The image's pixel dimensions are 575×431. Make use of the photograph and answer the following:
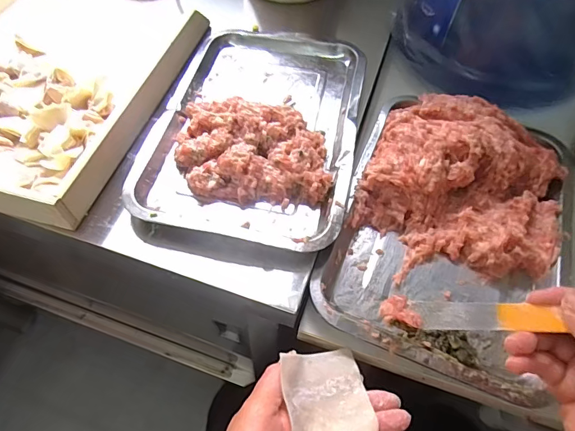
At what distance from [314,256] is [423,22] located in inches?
12.69

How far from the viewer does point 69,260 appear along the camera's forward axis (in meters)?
1.059

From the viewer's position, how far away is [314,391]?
1.011ft

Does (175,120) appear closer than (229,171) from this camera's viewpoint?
No

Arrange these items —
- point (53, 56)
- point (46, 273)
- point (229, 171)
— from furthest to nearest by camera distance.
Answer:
point (46, 273)
point (53, 56)
point (229, 171)

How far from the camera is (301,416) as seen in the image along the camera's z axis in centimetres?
29.0

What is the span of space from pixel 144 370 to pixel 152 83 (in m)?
0.777

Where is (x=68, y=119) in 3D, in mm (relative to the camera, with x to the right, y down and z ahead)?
(-221, -97, 393)

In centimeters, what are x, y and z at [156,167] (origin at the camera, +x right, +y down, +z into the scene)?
(-13.0, -4.8, 38.9)

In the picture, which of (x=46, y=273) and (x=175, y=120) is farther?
(x=46, y=273)

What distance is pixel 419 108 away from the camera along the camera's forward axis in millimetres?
452

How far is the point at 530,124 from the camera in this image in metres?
0.517

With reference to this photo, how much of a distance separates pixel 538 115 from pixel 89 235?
0.535m

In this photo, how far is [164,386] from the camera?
3.149ft

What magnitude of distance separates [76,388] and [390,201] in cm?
94.2

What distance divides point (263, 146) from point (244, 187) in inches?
1.99

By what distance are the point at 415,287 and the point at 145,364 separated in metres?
0.814

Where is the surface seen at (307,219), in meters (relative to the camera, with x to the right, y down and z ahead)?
(0.019, 0.003, 0.370)

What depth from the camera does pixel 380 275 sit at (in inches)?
14.63

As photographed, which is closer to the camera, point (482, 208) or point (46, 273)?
point (482, 208)

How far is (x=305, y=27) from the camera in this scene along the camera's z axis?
0.618 m

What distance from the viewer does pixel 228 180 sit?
1.251 ft

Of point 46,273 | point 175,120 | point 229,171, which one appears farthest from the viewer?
point 46,273
